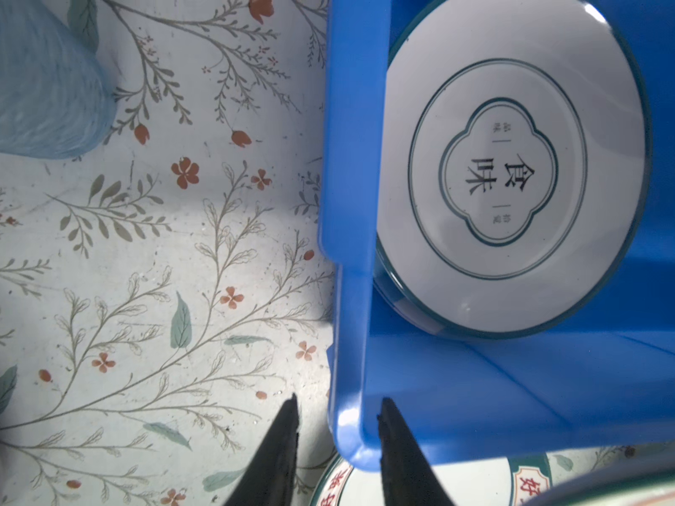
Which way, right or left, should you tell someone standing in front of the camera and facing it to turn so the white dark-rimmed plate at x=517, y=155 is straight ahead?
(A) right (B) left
B

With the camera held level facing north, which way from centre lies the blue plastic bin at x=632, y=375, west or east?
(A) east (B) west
A

